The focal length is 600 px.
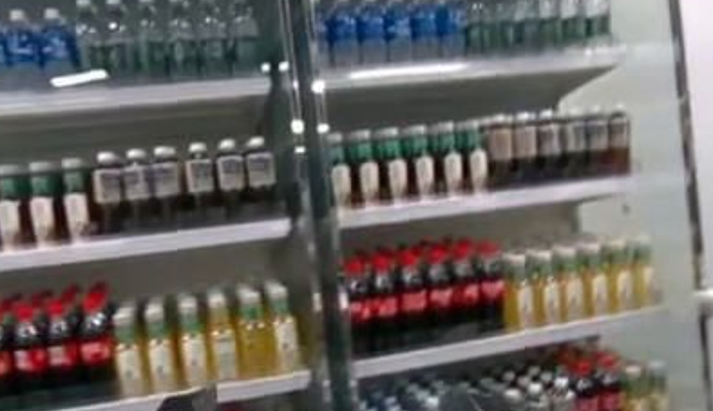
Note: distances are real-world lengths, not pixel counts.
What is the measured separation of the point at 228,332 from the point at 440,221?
749 mm

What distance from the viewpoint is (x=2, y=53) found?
1263 millimetres

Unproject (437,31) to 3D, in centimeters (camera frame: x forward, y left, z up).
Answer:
(156.5, -19.5, 43.0)

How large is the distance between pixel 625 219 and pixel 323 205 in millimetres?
944

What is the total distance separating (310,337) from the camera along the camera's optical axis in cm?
131.5

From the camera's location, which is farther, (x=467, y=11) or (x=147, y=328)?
(x=467, y=11)

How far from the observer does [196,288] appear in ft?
5.145

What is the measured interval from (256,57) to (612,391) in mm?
1236

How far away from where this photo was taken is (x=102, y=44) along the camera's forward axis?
1.316 metres

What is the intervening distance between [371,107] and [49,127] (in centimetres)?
81.4

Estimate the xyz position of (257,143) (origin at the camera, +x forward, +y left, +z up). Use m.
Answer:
(1.448, 0.242, 0.147)

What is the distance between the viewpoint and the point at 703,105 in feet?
8.635

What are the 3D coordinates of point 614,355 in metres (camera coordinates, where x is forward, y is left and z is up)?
(1.720, -0.718, -0.424)

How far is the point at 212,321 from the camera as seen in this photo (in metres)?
1.328

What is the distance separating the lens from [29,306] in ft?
4.099

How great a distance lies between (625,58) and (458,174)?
55.5cm

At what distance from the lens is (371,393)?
5.259 feet

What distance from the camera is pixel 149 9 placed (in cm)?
137.5

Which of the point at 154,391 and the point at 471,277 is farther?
the point at 471,277

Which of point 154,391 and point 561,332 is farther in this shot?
point 561,332

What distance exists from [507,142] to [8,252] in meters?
1.228
